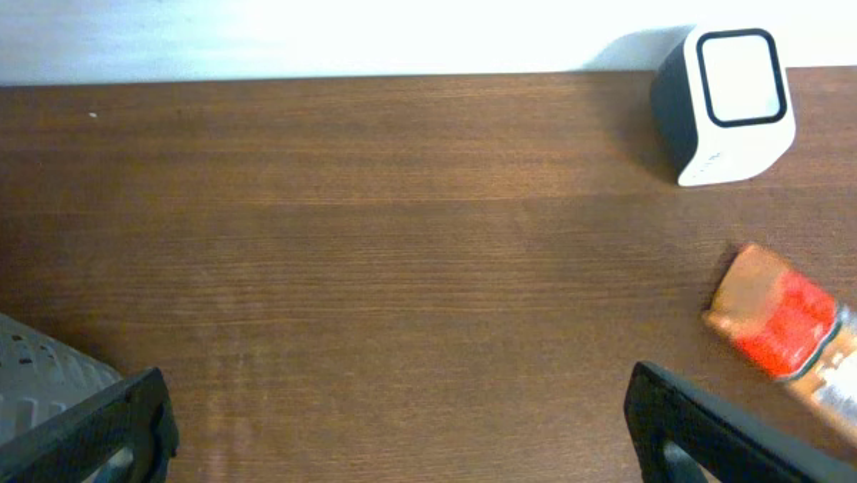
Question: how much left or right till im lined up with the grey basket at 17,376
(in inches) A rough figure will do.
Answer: left 7in

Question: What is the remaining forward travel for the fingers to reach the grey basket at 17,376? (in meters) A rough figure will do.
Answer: 0.09m

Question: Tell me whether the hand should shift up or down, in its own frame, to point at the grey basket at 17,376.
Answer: down

